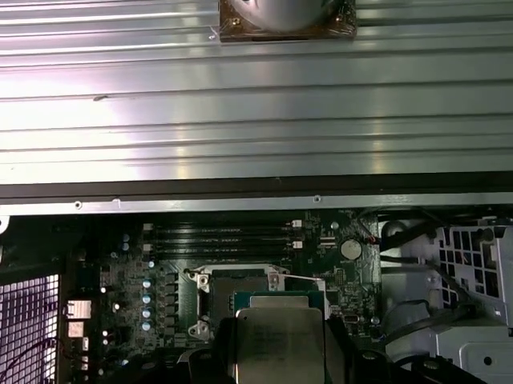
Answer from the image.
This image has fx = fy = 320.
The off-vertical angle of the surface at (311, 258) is 87°.
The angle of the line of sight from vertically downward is 5°.
